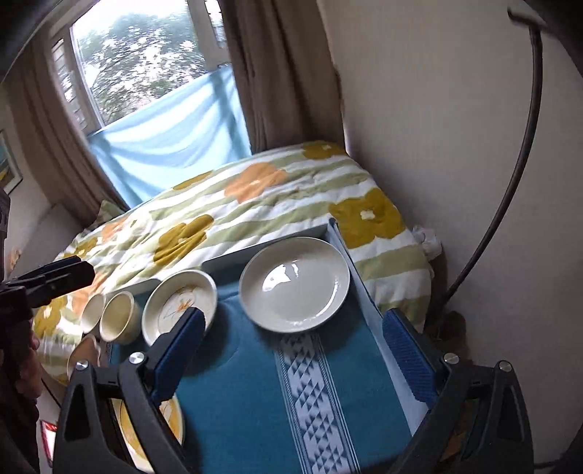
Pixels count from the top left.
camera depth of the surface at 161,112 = 108 cm
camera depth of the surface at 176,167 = 136 cm
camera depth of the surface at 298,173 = 96 cm
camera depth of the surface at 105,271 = 82 cm
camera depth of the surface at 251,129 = 119 cm
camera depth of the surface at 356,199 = 77 cm
